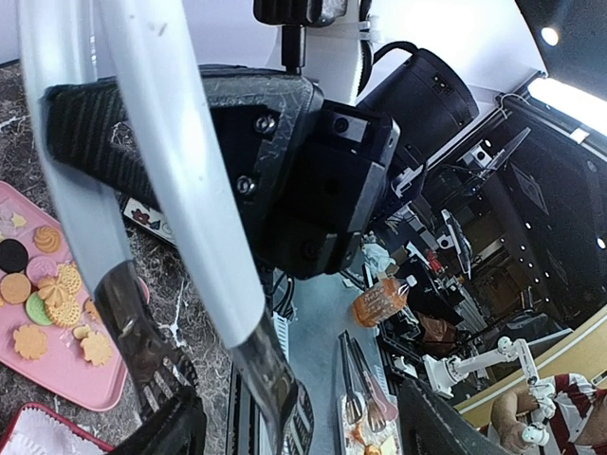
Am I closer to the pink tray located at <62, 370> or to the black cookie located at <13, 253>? the pink tray
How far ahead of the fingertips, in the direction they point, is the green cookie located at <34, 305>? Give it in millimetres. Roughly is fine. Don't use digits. one hundred sixty-six millimetres
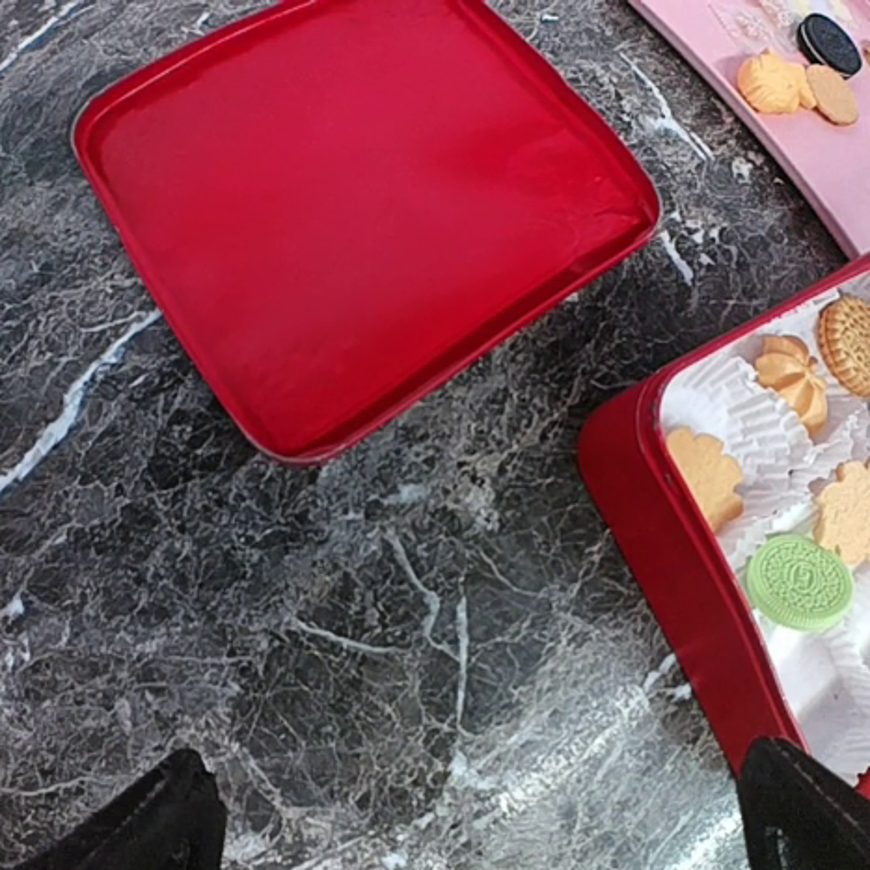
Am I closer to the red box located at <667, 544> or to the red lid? the red box
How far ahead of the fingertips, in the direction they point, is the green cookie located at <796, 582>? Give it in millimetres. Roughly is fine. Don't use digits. one hundred seventeen millimetres
